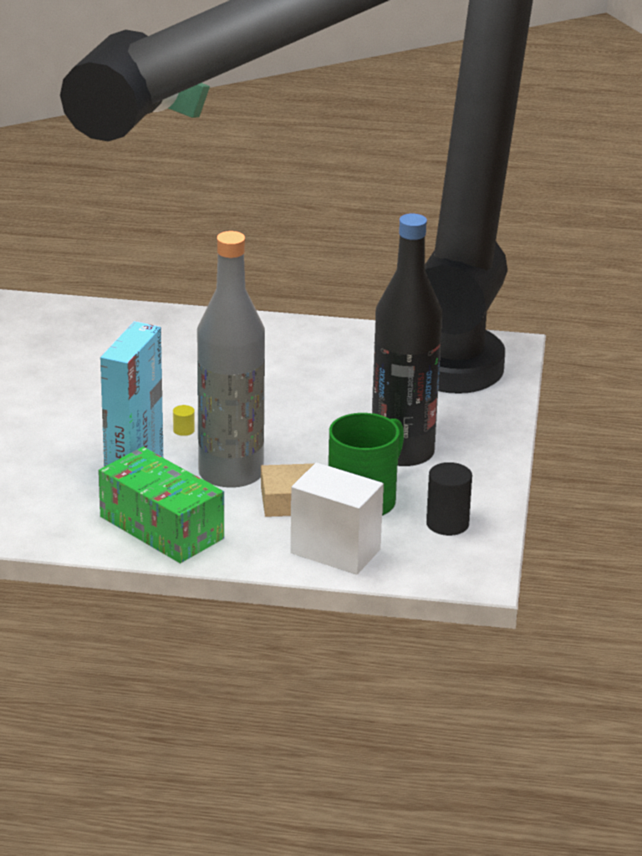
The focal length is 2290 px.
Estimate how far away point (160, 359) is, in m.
2.59
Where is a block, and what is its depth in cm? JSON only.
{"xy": [336, 518], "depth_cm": 245.3}
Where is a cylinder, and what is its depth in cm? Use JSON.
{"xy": [449, 498], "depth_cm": 251.8}
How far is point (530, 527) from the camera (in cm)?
416.2
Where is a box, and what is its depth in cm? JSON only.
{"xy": [161, 504], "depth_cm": 247.1}
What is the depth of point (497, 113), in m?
2.63
